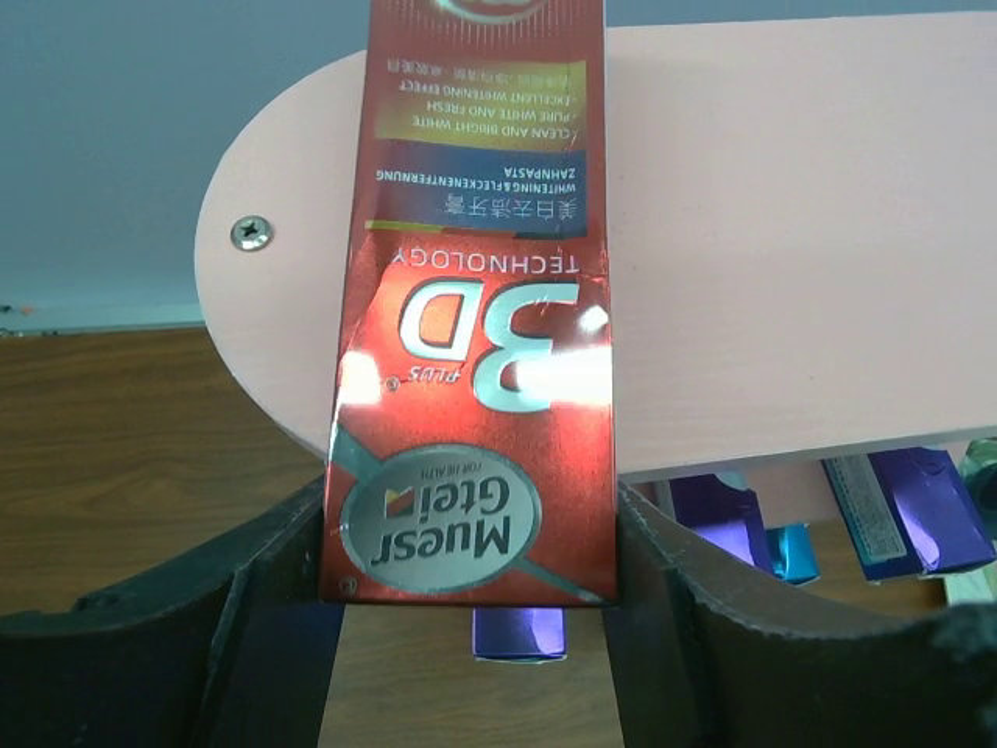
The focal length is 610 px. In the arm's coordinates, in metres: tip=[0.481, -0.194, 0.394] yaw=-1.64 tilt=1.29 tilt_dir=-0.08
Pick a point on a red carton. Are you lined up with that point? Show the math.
Red carton: pixel (472, 494)
Where the gripper would land if lowered straight down: (474, 479)
Error right in the picture ≈ 0.000 m
Error up in the picture ≈ -0.011 m
Picture right, in the arm's axes = (cos(yaw), sin(yaw)) = (cos(-1.64), sin(-1.64)) = (-0.069, -0.998)
Picture up, in the arm's axes = (-sin(yaw), cos(yaw)) = (0.998, -0.069)
Move = error right * picture right + error up * picture up = 0.000 * (-0.069, -0.998) + (-0.011) * (0.998, -0.069) = (-0.011, 0.001) m
Target = tip + move = (0.481, -0.194) + (-0.011, 0.001) = (0.470, -0.193) m
Distance to move = sqrt((-0.011)^2 + 0.001^2) = 0.011 m
Lined up (within 0.02 m)? 0.011 < 0.02, so yes
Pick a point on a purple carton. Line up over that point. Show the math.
Purple carton: pixel (908, 510)
Where the gripper would land if lowered straight down: (474, 479)
Error right in the picture ≈ 0.208 m
Error up in the picture ≈ 0.024 m, after correcting for the viewing angle (in raw pixels, the point is below the landing spot)
Picture right, in the arm's axes = (cos(yaw), sin(yaw)) = (cos(-1.64), sin(-1.64)) = (-0.069, -0.998)
Picture up, in the arm's axes = (-sin(yaw), cos(yaw)) = (0.998, -0.069)
Move = error right * picture right + error up * picture up = 0.208 * (-0.069, -0.998) + 0.024 * (0.998, -0.069) = (0.010, -0.209) m
Target = tip + move = (0.481, -0.194) + (0.010, -0.209) = (0.491, -0.403) m
Distance to move = sqrt(0.010^2 + (-0.209)^2) = 0.209 m
Lined up before moving (within 0.02 m)? 0.209 >= 0.02, so no
